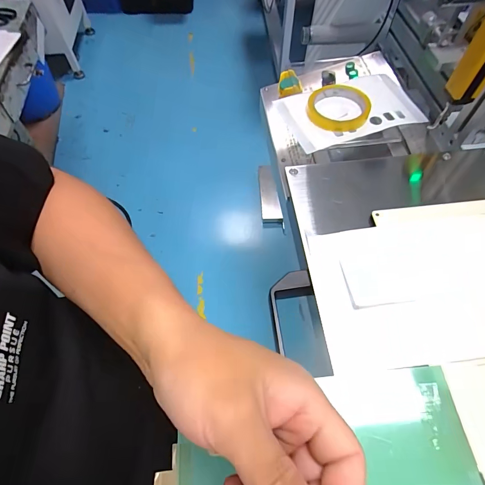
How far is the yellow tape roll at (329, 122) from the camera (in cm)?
50.2
